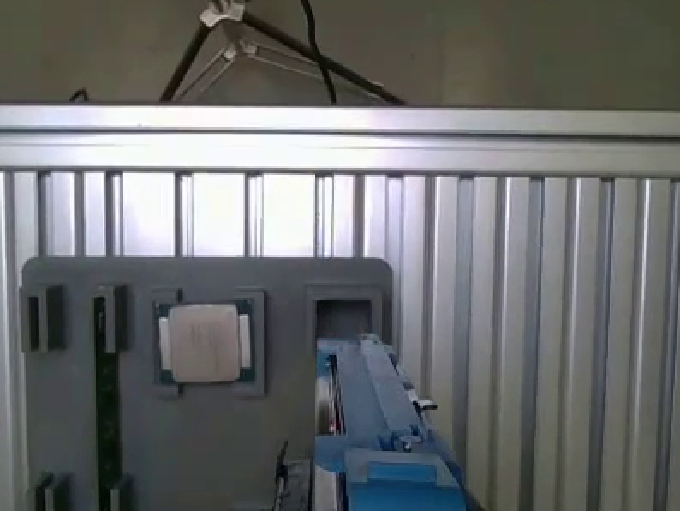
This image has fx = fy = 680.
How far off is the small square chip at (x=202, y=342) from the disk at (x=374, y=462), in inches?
9.9 inches
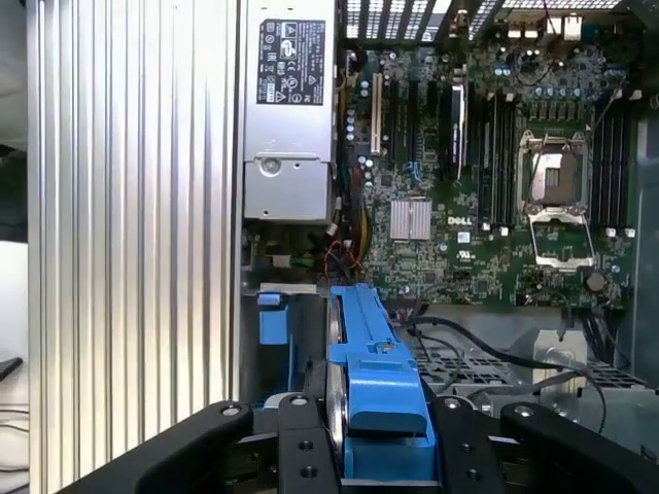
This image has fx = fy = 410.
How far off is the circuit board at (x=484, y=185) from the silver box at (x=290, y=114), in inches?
9.6 inches
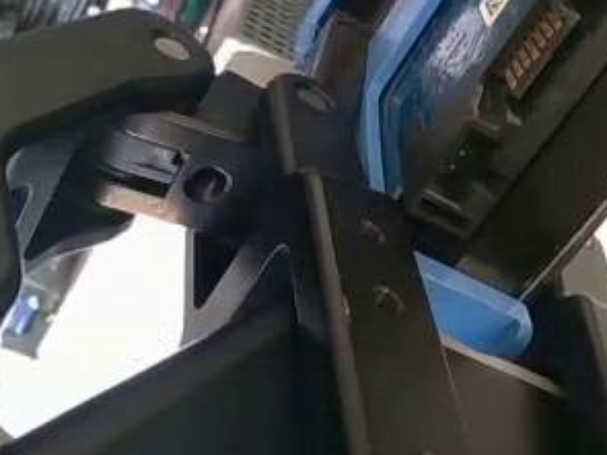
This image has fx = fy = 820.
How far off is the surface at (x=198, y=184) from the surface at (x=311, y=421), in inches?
1.8 inches
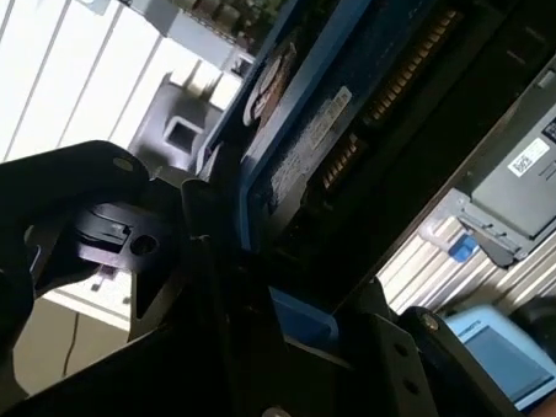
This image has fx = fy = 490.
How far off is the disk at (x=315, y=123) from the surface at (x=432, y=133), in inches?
1.2 inches
